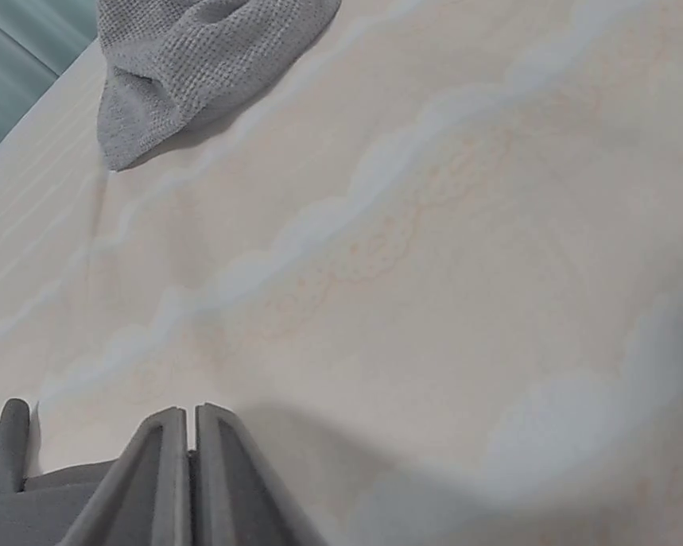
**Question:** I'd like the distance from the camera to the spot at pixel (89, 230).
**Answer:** About 20.7 centimetres.

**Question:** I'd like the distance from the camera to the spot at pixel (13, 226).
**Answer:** About 32.4 centimetres.

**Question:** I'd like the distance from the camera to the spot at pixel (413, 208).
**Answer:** About 11.1 centimetres.

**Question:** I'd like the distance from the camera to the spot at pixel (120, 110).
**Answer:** About 20.4 centimetres.

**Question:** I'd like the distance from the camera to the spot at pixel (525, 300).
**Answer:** About 8.7 centimetres.

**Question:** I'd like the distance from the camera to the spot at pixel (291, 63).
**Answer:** About 18.0 centimetres.

